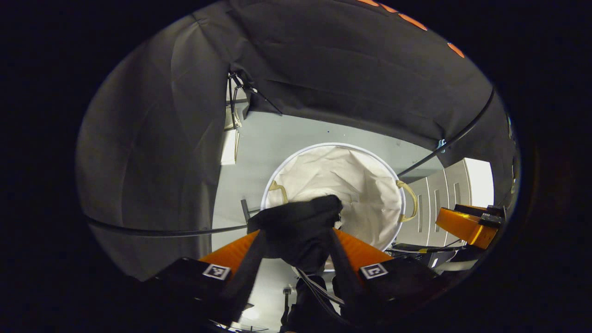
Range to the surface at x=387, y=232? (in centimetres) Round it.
Close to 33cm.

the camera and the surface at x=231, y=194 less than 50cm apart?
No

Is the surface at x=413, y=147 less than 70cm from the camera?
No

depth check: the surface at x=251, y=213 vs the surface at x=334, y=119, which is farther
The surface at x=334, y=119.

